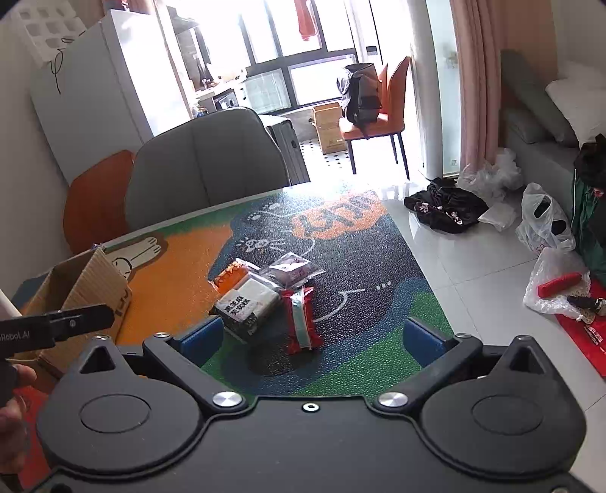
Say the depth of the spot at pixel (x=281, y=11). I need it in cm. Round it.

Depth: 219cm.

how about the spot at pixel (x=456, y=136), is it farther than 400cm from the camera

no

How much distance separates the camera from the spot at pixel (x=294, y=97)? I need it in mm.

Approximately 2827mm.

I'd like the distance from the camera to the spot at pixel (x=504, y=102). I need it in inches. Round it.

Estimated at 51in.

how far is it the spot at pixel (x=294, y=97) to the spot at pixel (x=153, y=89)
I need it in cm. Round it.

roughly 228cm

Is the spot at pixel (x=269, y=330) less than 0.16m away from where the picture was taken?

no

